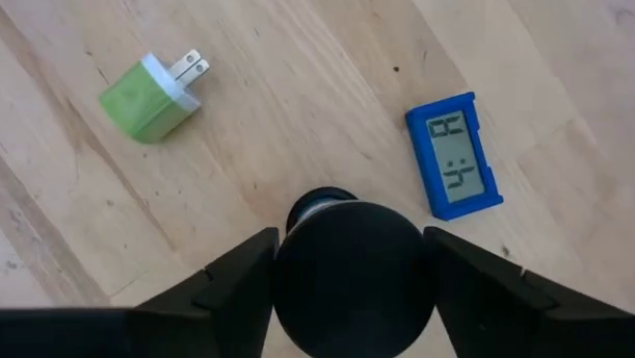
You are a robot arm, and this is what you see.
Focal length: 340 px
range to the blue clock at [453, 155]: 18.2cm
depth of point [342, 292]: 9.3cm
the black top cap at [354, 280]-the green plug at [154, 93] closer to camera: the black top cap
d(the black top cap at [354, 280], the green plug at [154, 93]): 12.8cm
